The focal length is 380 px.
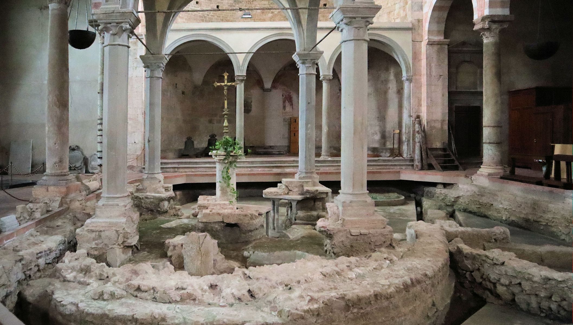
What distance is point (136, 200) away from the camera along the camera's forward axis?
8766mm

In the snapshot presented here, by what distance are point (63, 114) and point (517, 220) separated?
952 cm

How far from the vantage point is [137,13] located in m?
6.13

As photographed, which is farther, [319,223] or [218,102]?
[218,102]

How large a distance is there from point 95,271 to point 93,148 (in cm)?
1066

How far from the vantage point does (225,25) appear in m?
14.2

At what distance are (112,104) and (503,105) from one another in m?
13.1

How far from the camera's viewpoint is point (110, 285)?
386 centimetres

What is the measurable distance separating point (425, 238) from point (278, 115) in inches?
552

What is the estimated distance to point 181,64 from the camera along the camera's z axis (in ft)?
55.6

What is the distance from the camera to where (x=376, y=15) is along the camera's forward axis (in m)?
17.8

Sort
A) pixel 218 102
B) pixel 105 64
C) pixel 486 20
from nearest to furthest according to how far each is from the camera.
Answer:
pixel 105 64, pixel 486 20, pixel 218 102

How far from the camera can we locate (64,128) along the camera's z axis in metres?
7.30

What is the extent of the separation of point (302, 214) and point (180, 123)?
10851 millimetres

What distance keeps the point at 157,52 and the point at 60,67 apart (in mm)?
2255

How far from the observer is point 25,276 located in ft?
14.7

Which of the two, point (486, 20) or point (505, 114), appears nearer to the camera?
point (486, 20)

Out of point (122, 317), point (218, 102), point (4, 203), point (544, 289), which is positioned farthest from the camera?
point (218, 102)

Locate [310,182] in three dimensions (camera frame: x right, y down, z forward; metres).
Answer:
(0.56, 0.47, 8.84)

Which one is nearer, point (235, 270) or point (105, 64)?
point (235, 270)

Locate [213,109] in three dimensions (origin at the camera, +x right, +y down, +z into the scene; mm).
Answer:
(-3551, -2582, 18469)

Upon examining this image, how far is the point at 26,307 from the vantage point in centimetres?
411

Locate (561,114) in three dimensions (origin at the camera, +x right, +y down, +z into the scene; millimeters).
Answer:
(8224, -1424, 11289)
